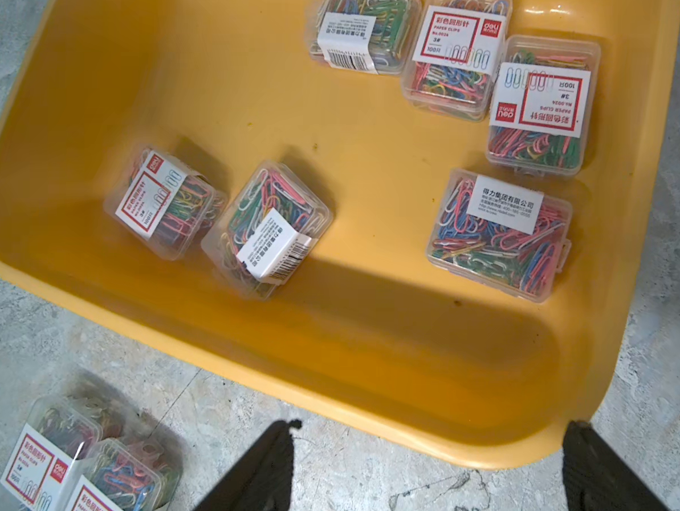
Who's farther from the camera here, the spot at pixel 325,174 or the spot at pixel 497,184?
spot at pixel 325,174
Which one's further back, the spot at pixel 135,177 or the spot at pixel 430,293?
spot at pixel 135,177
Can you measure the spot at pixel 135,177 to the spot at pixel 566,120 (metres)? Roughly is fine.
0.27
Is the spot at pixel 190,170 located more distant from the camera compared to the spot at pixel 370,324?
yes
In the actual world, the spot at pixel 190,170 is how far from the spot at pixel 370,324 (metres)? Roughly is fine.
0.15
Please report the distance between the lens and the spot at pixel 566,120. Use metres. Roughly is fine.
0.18
